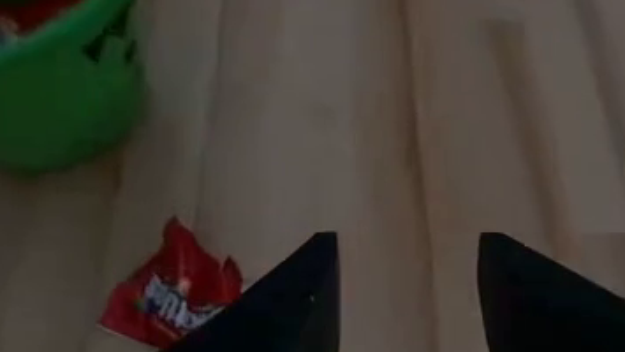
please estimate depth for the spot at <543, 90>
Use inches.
15.5
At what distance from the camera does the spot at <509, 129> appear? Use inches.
14.9
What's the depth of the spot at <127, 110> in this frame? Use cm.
34.0
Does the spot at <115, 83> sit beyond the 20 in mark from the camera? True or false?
False
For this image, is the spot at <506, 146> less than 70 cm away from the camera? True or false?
True
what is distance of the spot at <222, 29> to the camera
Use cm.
41.0
